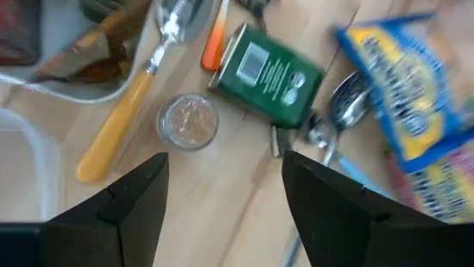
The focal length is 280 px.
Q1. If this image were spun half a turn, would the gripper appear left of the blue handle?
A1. no

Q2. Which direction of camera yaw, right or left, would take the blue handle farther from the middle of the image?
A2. left

